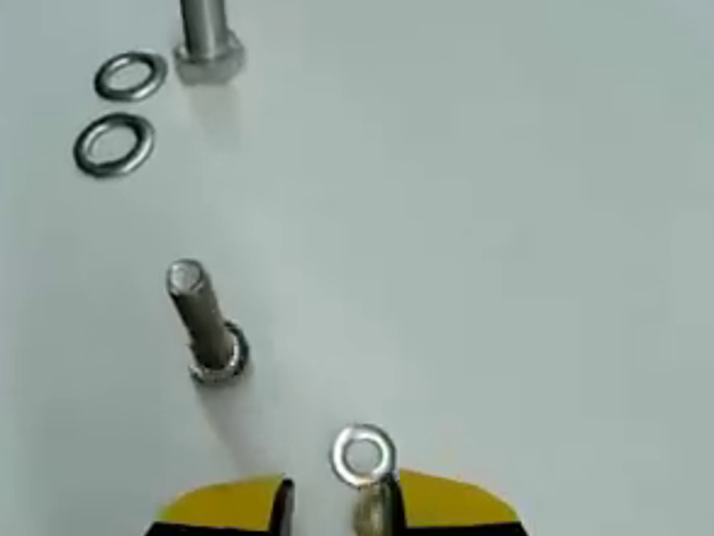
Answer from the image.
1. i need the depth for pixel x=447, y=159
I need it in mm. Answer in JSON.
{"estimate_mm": 209}
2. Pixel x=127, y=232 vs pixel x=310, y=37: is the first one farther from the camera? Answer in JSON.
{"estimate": false}
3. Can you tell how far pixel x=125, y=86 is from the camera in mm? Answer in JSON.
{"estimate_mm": 211}
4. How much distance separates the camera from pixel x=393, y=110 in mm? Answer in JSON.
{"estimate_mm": 220}
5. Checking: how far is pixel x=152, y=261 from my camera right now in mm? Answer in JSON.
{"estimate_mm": 171}
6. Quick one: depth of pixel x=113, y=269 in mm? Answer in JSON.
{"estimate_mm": 168}
